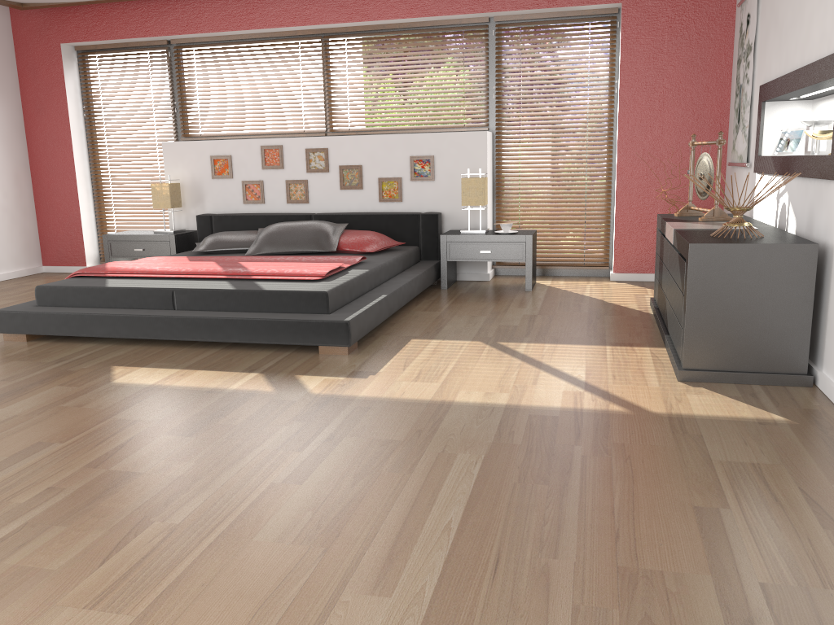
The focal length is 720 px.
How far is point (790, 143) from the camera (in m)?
4.083
